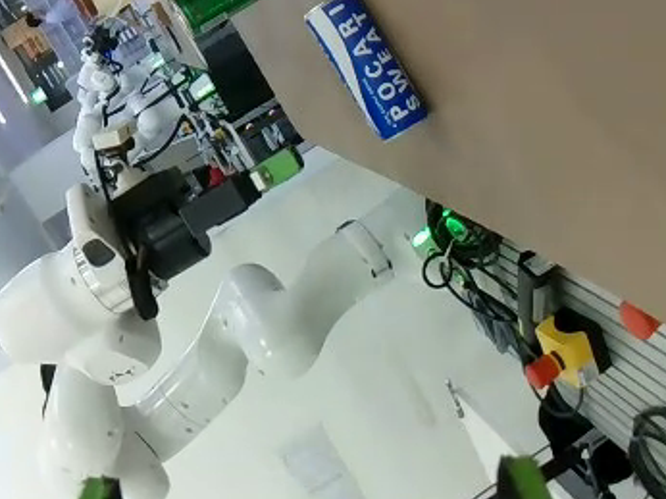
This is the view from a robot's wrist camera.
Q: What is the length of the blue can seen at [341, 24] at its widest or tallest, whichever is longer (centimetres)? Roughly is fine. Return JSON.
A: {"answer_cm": 13}
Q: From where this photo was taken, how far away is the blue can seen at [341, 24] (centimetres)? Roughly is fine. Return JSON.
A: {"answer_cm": 58}
